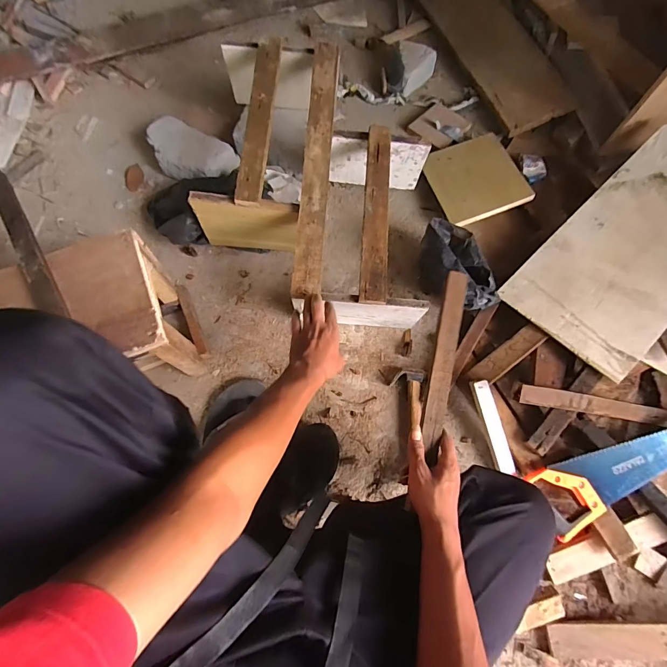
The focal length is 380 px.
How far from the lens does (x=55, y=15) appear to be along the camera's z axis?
3.724 ft

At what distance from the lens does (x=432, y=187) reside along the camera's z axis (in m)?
0.909

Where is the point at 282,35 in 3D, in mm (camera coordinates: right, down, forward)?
(-154, -901, 1142)

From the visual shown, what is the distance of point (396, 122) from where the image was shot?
40.24 inches

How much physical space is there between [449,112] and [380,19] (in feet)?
1.426

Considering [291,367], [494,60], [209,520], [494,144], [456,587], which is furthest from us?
[494,60]

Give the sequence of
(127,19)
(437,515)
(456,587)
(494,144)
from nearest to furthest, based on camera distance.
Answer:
(456,587)
(437,515)
(494,144)
(127,19)

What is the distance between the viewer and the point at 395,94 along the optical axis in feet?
3.349

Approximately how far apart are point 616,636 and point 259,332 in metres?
0.837

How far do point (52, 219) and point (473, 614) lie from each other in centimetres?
111.6

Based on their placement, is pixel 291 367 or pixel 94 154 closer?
pixel 291 367

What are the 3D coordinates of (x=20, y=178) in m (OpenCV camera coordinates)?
(-0.777, -0.386, 0.939)

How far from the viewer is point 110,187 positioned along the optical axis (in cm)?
94.1

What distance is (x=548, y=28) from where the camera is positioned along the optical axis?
1.037 meters

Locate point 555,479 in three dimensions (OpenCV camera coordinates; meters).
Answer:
(0.396, 0.261, 0.674)

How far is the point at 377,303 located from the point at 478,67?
2.736 ft

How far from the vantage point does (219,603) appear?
0.359m

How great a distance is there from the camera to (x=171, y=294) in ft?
2.600

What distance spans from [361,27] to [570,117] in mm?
655

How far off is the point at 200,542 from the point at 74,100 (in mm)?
1245

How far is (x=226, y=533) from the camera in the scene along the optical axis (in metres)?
0.306

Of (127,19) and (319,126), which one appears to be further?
(127,19)

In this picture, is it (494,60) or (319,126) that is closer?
(319,126)
